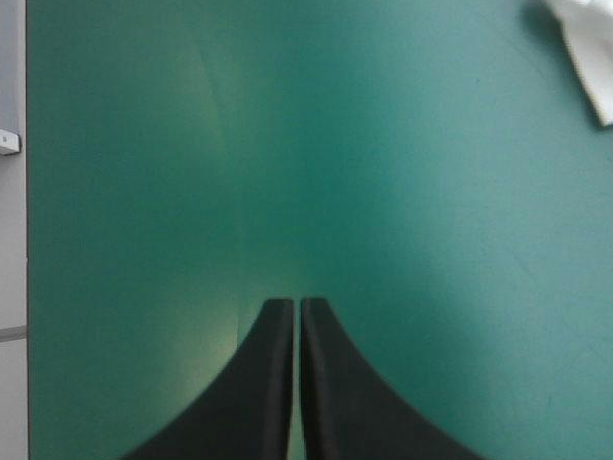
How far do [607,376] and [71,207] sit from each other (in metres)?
0.419

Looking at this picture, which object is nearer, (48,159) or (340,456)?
(340,456)

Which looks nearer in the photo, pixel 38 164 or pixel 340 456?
pixel 340 456

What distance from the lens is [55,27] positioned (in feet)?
1.542

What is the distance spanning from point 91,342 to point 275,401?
0.383m

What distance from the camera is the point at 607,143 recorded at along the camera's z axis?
0.340 metres

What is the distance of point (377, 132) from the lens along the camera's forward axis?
1.243ft

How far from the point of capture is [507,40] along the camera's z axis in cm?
36.3

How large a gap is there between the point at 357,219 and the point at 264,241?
74 millimetres

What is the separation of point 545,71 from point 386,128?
0.114 meters

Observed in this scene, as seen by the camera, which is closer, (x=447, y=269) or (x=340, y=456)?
(x=340, y=456)

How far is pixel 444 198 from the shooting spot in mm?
361

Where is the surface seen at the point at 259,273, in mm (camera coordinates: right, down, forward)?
(-36, 33, 388)

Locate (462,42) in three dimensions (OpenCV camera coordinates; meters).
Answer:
(0.115, -0.138, 0.371)

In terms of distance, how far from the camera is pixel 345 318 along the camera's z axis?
368 millimetres

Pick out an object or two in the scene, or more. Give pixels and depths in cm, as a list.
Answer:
- T-shirt (591, 41): 34.5 cm

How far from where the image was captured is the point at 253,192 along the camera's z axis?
398 millimetres

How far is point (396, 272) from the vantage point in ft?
1.191
